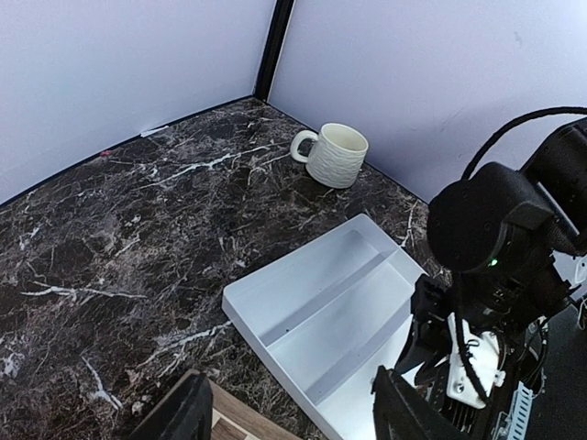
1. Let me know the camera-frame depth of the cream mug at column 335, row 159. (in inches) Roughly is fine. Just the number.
21
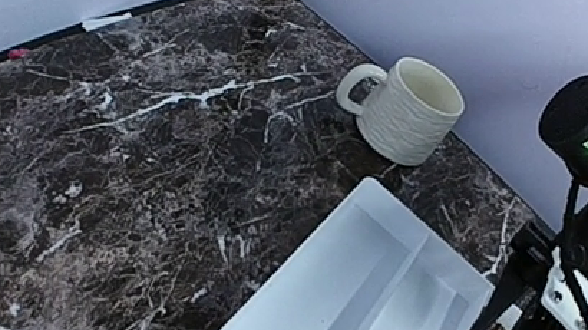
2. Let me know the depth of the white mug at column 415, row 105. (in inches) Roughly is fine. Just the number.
19
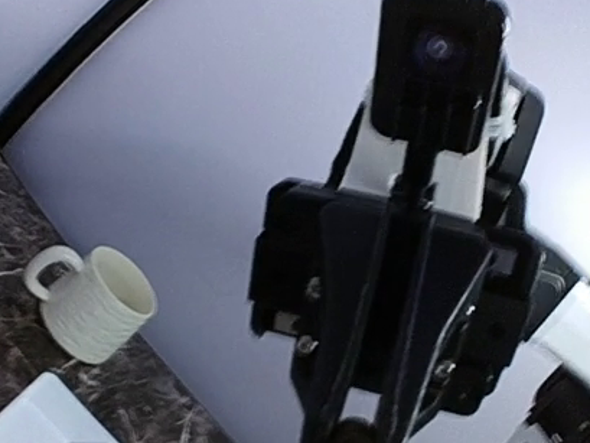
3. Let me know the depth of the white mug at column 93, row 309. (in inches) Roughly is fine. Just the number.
18
